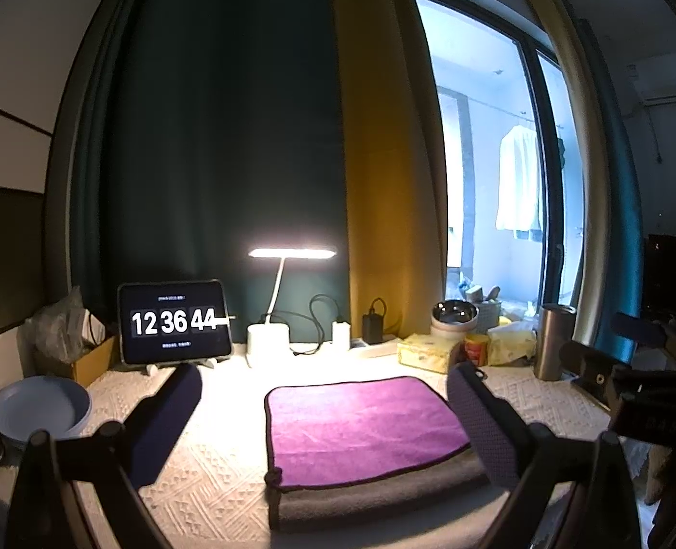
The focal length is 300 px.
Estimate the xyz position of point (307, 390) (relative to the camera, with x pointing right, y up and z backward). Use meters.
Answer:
(-0.053, -0.211, -0.505)

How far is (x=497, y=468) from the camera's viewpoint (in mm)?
63

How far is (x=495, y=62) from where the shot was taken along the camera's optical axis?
6.407 feet

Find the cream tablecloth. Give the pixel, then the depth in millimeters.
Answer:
(208, 474), 267 millimeters

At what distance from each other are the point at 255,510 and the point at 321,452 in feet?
0.413

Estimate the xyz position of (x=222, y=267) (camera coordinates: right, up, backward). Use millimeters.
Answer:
(-273, 18, -660)

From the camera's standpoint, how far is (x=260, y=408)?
435 millimetres

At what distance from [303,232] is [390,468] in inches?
20.54

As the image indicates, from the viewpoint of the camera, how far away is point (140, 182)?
0.558 m

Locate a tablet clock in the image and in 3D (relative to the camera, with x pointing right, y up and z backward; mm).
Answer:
(174,321), at (-351, -99, -562)

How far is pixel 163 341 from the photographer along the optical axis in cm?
53.1

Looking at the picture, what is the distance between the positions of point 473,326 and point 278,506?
58.2 cm

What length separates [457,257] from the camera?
8.152 ft

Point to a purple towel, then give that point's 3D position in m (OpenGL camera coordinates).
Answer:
(362, 425), at (0.039, -0.224, -0.397)

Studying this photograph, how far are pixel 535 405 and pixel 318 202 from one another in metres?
0.625

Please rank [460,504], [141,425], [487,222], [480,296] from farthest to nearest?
1. [487,222]
2. [480,296]
3. [460,504]
4. [141,425]

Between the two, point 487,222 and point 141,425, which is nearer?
point 141,425

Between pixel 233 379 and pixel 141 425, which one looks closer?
pixel 141 425

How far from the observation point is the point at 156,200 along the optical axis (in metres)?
0.581

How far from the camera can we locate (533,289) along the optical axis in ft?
7.080
